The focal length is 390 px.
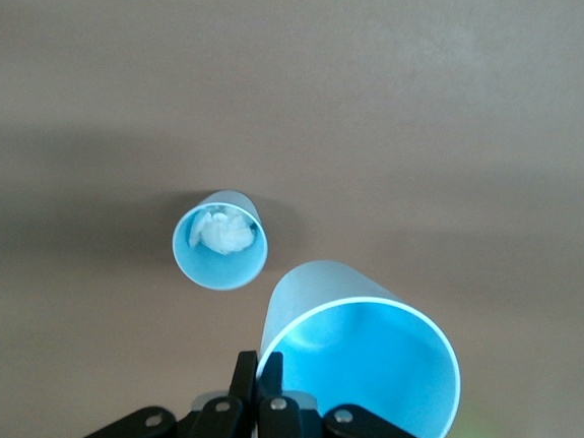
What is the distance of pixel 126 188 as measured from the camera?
1.242 ft

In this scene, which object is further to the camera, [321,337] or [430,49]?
[430,49]

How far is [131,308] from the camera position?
41.6cm

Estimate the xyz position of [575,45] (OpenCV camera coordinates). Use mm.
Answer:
(256, -157, 359)

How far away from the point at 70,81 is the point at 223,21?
0.147m

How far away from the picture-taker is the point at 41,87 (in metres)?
0.349

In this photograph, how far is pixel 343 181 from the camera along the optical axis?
38.8cm

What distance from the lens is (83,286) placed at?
406 mm

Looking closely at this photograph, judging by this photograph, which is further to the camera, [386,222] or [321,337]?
[386,222]

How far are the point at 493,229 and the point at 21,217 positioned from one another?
1.568 ft

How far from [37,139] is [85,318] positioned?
0.190 m

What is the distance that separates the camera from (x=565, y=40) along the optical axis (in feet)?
1.173

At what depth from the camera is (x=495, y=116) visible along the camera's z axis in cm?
37.5

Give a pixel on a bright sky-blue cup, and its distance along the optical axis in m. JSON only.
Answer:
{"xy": [366, 353], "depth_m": 0.206}

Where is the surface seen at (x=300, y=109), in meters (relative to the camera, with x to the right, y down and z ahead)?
(0.007, -0.101, 0.366)

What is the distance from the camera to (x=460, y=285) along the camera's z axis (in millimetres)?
428

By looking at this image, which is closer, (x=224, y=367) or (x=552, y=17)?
(x=552, y=17)

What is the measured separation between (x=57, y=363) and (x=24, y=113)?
0.269 metres
